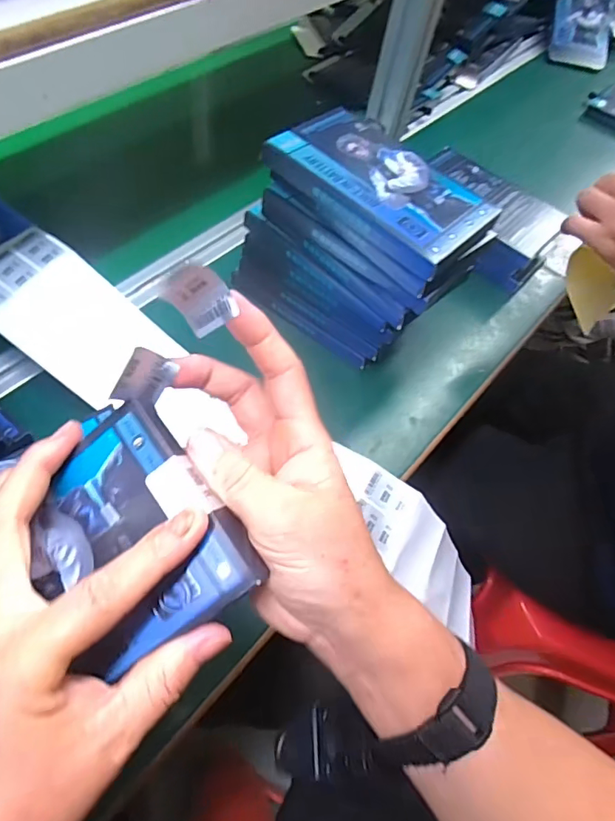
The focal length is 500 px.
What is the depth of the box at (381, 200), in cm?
38.0
